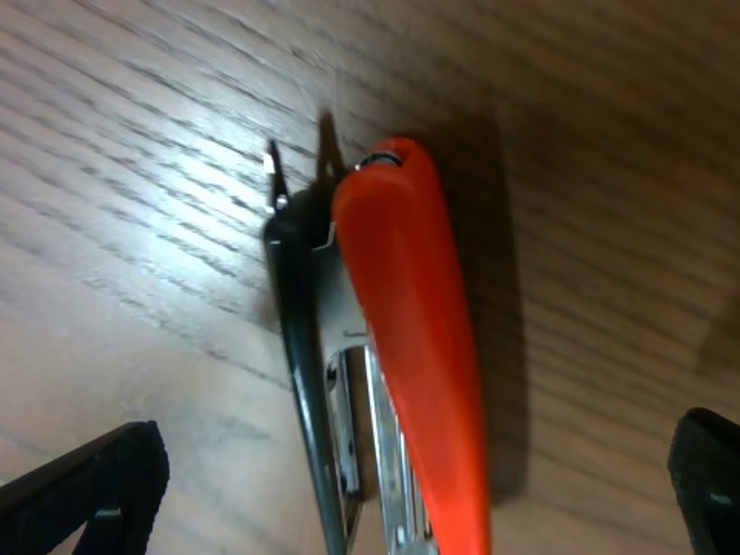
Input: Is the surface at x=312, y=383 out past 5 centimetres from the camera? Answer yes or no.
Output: Yes
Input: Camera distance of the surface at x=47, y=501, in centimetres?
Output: 7.1 centimetres
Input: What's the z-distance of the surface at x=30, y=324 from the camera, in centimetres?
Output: 13.3 centimetres
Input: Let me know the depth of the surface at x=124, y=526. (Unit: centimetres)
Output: 8.8 centimetres
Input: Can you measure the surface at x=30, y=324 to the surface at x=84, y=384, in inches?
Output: 0.8 inches
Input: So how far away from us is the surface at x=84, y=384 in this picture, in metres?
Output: 0.139 metres
